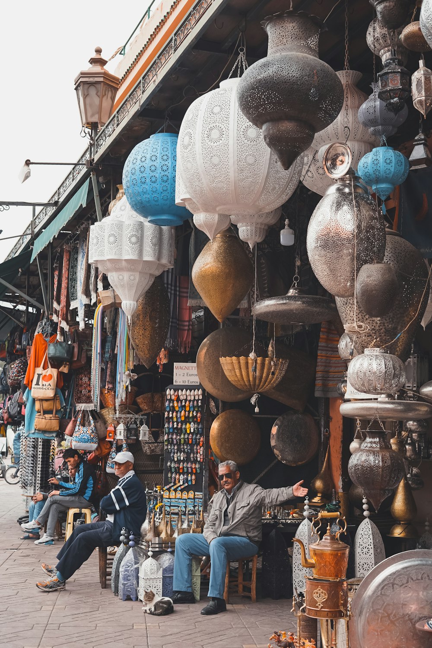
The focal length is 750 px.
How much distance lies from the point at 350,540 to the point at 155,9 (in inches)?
249

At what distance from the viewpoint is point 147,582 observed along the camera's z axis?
5.37 m

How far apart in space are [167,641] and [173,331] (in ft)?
8.33

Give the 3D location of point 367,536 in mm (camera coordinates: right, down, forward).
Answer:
(929, 1302, 4566)

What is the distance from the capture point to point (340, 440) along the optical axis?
20.6 ft

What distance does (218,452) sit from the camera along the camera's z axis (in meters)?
6.33

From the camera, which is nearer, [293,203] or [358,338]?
[358,338]

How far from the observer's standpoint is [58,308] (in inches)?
324

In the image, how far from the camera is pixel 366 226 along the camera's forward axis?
9.96ft

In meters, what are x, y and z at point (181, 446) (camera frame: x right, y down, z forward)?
(-0.30, 1.07, 6.57)

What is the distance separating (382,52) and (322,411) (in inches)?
153

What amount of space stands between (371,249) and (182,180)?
1104 millimetres

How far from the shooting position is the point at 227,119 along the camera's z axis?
139 inches

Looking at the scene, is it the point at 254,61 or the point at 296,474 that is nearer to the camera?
the point at 254,61

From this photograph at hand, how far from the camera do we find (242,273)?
14.9ft

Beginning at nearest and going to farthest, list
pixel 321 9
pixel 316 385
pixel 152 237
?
pixel 321 9 < pixel 152 237 < pixel 316 385

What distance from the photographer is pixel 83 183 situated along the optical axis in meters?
6.93

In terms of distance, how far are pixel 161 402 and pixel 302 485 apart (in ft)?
8.04

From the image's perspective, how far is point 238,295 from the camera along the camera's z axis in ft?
14.8

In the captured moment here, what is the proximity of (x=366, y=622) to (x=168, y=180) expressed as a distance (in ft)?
8.62

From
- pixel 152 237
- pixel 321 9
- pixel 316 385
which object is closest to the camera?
pixel 321 9

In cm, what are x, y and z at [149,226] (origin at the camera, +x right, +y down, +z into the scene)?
(-45, -66, 505)

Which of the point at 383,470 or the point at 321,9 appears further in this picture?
the point at 321,9
